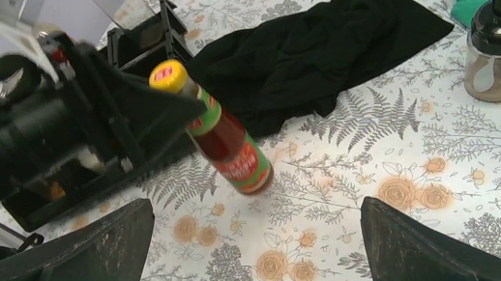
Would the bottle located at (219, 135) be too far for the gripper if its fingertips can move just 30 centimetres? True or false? False.
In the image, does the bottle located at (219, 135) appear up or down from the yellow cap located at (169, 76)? down
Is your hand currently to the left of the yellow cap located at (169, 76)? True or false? False.
